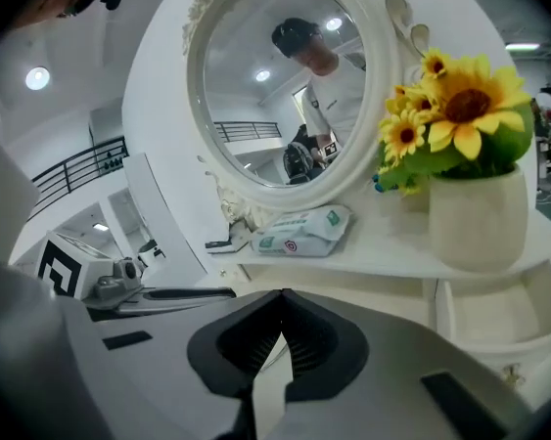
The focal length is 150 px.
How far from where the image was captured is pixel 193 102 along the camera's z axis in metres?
0.355

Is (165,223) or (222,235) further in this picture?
(165,223)

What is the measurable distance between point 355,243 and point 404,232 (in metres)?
0.070

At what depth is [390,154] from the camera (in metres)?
0.122

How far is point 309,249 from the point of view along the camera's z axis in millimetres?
203

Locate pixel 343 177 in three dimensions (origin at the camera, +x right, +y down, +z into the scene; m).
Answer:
(0.108, -0.068, 0.218)

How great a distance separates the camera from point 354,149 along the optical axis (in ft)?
0.614

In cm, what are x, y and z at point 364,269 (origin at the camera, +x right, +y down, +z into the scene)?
(10.2, 5.8, 15.0)

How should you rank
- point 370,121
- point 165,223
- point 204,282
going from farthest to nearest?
point 165,223 → point 204,282 → point 370,121

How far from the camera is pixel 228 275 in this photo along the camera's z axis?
42.2 centimetres

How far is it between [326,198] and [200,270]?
1681mm

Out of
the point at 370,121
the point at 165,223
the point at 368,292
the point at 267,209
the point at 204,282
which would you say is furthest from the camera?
the point at 165,223

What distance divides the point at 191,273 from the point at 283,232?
168.2cm

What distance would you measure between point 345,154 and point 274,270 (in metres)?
0.329

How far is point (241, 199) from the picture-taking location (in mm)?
426

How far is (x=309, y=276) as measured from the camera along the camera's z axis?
31.2 centimetres

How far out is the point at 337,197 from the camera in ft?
0.823

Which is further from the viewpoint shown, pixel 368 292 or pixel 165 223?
pixel 165 223

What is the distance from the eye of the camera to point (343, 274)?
269 millimetres

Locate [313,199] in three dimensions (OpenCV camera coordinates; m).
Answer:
(0.072, -0.038, 0.273)

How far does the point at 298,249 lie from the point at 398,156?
16.6 cm

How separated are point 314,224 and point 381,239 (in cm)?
9.5

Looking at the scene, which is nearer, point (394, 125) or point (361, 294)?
point (394, 125)
